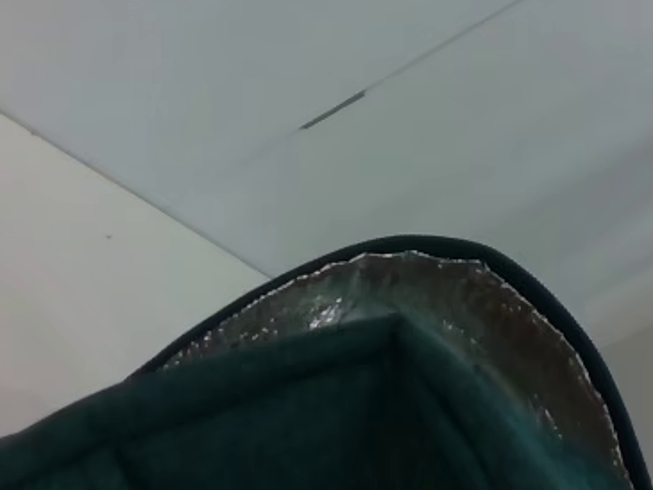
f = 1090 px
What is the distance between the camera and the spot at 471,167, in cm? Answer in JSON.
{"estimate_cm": 80.8}
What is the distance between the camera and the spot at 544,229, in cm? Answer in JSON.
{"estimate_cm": 100.5}
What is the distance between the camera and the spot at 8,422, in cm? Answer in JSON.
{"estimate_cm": 39.7}
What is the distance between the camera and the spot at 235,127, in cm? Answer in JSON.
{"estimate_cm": 62.0}
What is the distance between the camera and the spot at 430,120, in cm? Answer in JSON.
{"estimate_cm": 71.0}
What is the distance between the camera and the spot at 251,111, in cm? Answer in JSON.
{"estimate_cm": 61.1}
